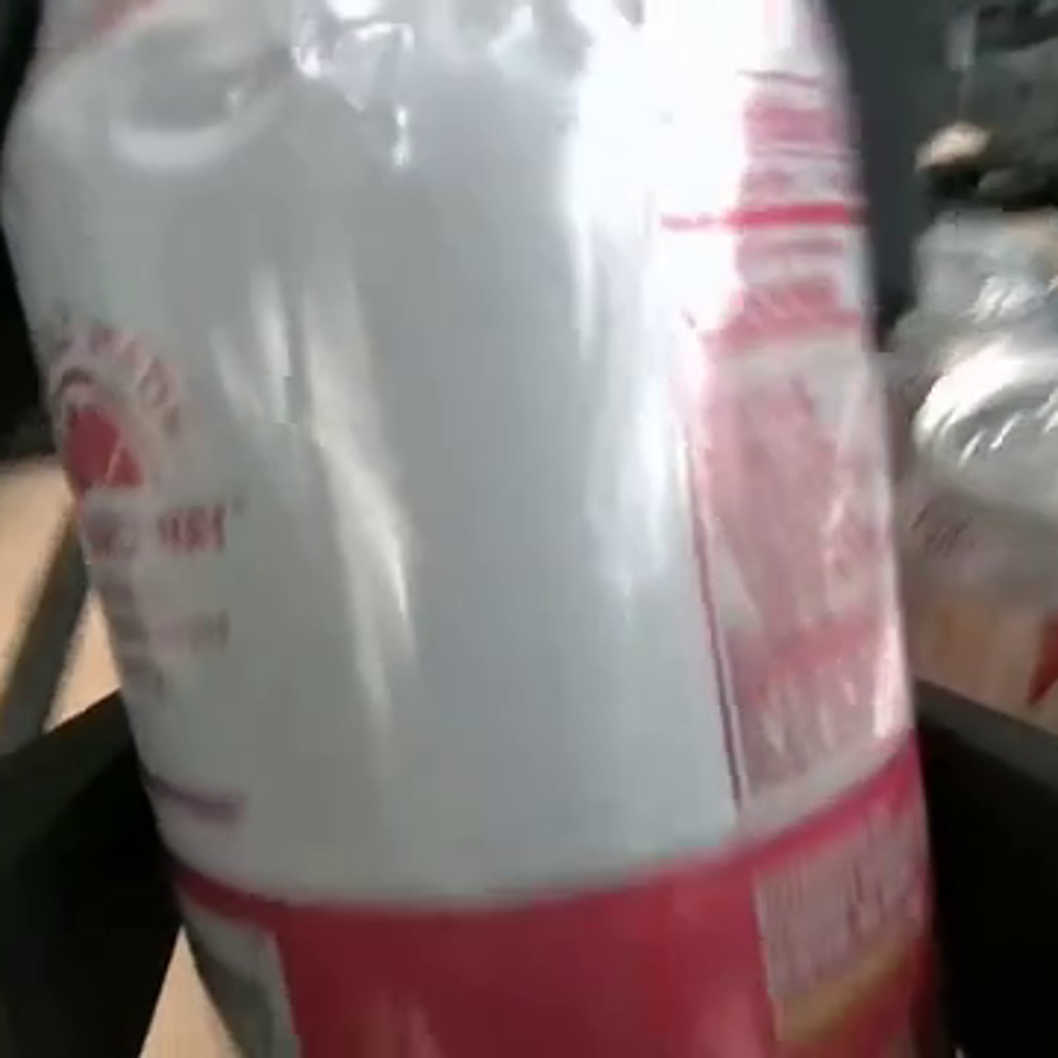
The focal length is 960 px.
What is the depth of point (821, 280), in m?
0.06
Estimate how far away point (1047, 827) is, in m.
0.07
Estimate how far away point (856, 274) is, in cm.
6.7
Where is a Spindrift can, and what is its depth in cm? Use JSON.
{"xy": [433, 239], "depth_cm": 5.5}
